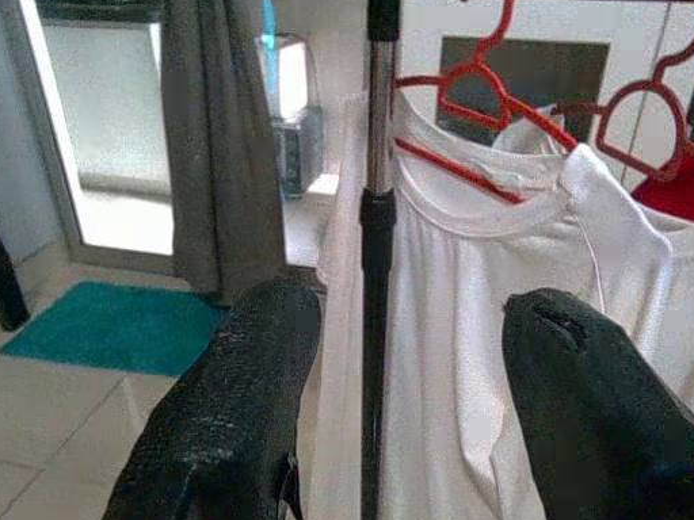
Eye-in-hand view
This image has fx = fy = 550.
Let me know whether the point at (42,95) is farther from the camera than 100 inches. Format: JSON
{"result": false}
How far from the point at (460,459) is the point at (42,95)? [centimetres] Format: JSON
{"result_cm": 147.6}
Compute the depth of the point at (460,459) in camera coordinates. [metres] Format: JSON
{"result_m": 0.482}
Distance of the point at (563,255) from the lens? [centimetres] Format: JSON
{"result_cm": 35.5}
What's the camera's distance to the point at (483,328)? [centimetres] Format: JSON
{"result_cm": 43.5}
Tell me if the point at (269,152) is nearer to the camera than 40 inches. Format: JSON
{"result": false}
